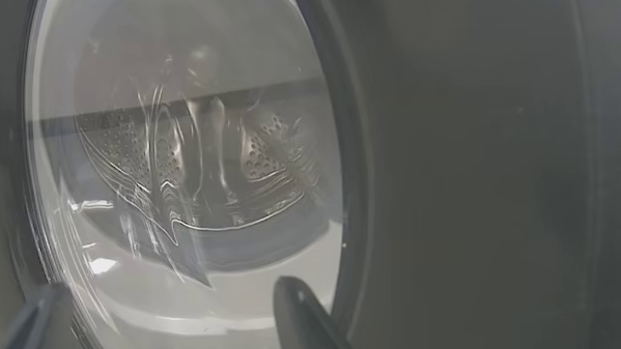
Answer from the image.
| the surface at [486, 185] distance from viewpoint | 12.5 cm |
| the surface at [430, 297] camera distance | 13.5 cm |
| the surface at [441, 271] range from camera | 13.3 cm |
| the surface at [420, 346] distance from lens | 13.8 cm |
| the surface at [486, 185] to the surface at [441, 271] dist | 2.4 cm |
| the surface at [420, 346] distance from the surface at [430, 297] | 1.3 cm |
